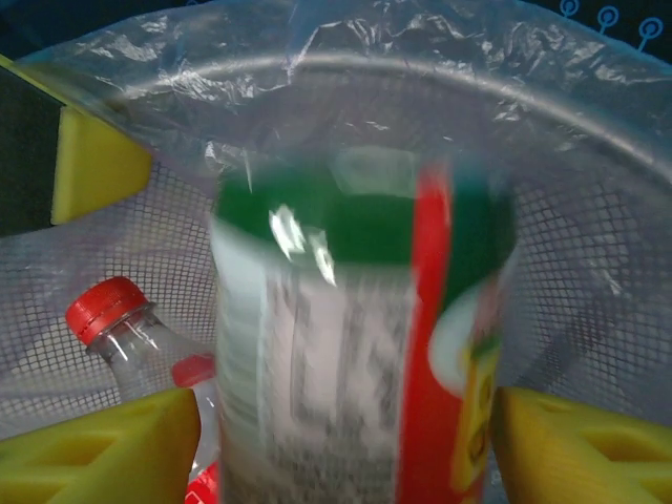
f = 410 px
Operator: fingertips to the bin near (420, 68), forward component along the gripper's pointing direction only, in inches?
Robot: 1.9 inches more.
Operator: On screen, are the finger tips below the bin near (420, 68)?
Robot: Yes.
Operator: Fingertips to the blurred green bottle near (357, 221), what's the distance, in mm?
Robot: I'd put it at 47 millimetres.
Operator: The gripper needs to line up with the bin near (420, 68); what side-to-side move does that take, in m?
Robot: Roughly 0.020 metres to the right for the bin near (420, 68).
